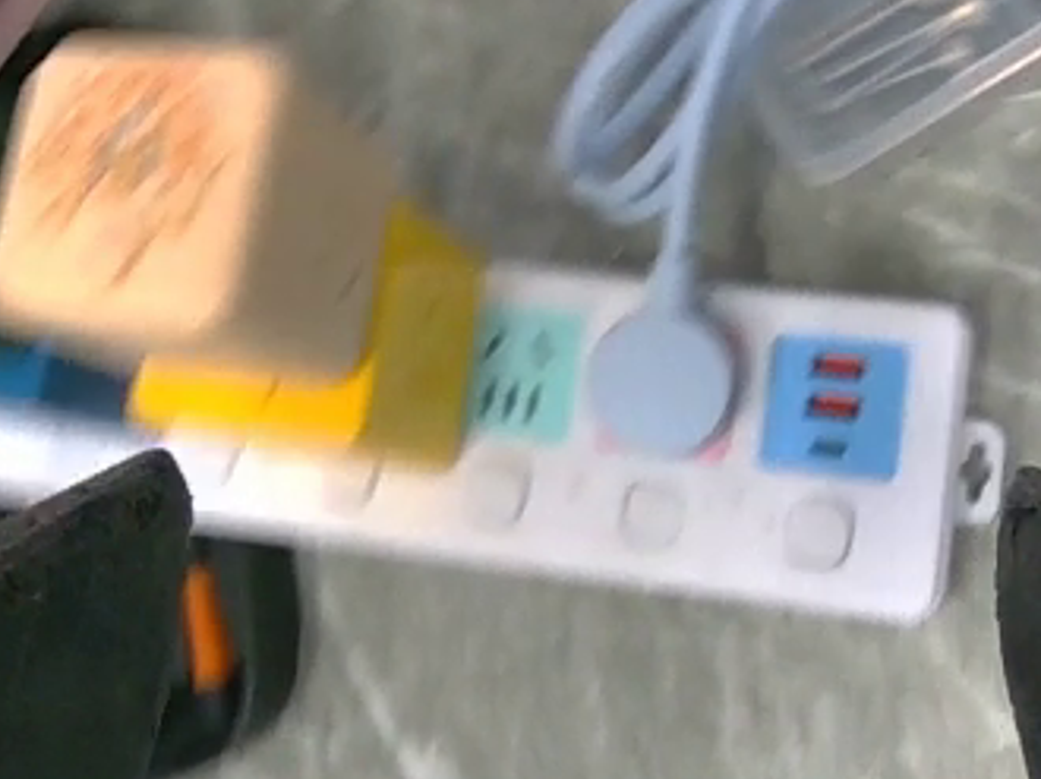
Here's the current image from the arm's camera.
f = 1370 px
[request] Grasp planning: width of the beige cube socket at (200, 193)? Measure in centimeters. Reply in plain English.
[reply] I'd say 7.6 centimetres.
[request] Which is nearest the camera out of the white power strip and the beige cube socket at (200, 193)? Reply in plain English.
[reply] It looks like the beige cube socket is nearer.
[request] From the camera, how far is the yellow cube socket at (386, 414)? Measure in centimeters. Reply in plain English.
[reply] It's 31.8 centimetres away.
